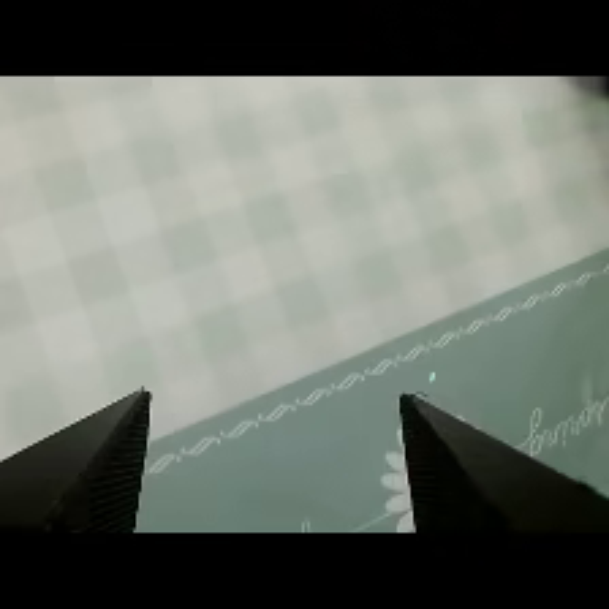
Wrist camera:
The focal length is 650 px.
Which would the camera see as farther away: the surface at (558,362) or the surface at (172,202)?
The surface at (558,362) is farther.
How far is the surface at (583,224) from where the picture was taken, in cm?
Estimated at 64.9 cm.
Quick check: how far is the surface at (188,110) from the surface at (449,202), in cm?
Somewhere around 25.1 cm.
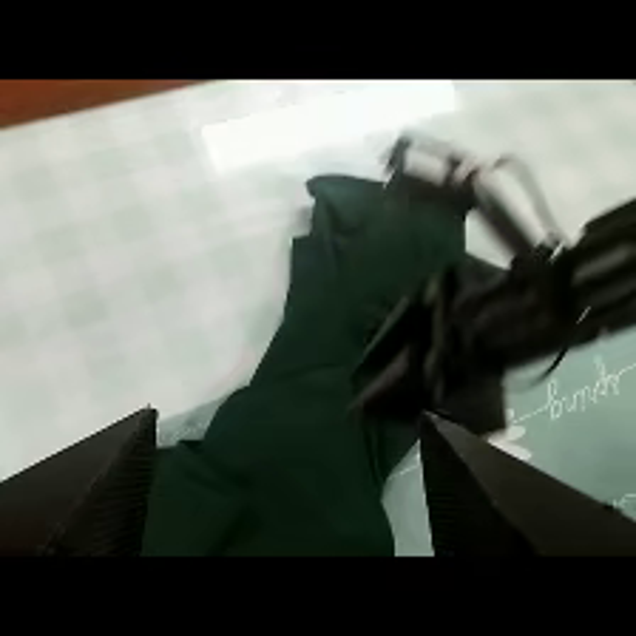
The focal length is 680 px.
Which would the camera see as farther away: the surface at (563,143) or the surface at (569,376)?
The surface at (563,143) is farther.
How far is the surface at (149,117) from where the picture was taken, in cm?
Estimated at 75.5 cm.
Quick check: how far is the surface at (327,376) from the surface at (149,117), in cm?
Somewhere around 36.2 cm.
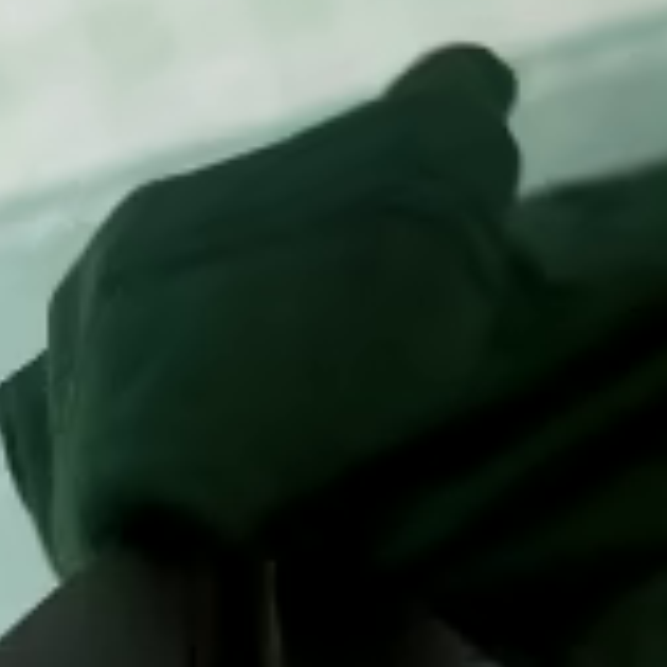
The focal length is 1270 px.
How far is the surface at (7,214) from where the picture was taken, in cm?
Estimated at 58.0 cm.
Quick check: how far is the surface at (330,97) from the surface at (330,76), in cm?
Somewhere around 1.0 cm.
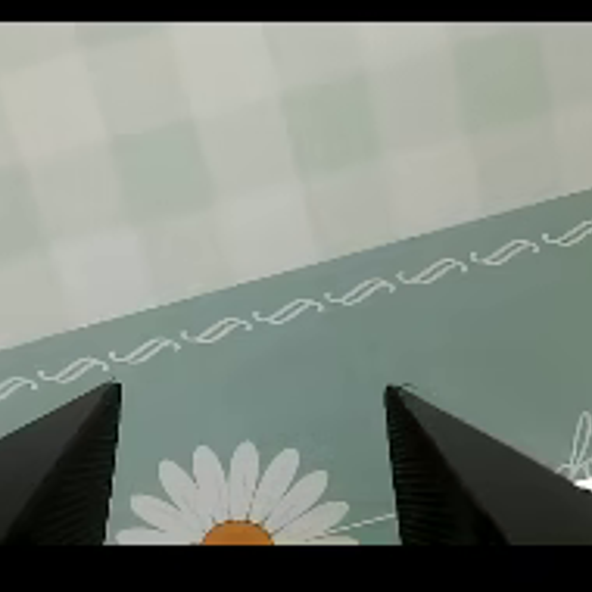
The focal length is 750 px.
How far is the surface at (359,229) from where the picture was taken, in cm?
Estimated at 34.2 cm.
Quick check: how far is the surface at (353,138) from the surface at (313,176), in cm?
Somewhere around 2.4 cm.
